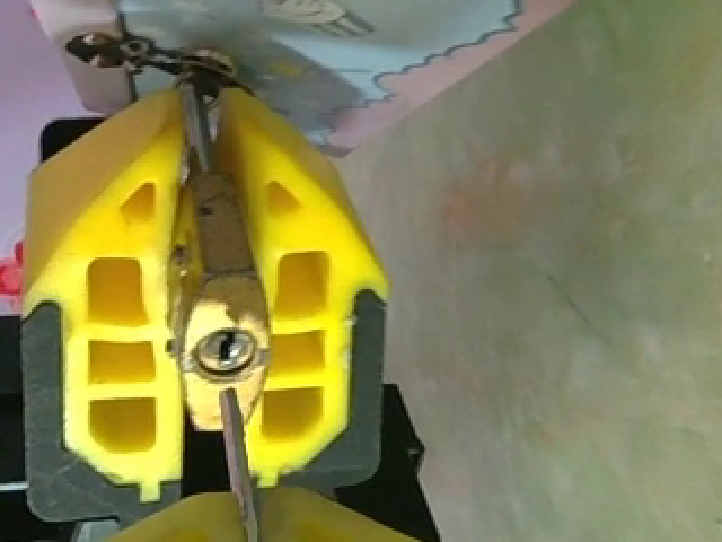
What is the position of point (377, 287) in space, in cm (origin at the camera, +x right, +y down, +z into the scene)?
(0.2, 0.3, 14.9)

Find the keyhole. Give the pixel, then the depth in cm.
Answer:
(226, 353), 12.3 cm

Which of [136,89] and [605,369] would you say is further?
[605,369]

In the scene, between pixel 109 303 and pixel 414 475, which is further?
pixel 414 475

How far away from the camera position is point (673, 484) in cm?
20.9

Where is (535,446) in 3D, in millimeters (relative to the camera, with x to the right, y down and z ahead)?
(52, 53, 284)

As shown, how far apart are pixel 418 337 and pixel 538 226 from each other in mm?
150

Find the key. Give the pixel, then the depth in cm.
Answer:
(242, 486), 9.0 cm

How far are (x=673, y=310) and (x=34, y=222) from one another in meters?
0.130

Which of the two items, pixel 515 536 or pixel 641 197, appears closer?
pixel 641 197

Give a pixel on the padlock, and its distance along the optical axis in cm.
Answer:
[219,292], 11.8 cm

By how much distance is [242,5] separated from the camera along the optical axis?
0.407 feet

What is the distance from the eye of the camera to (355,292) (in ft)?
0.486

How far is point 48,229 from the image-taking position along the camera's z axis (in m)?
0.136

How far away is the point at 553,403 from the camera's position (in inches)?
10.37

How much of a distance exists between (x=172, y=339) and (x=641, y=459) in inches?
5.05

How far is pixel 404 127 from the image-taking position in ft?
1.164

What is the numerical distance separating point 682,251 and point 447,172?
0.136 meters

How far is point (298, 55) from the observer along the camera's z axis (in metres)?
0.139

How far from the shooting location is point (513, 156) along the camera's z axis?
256 mm
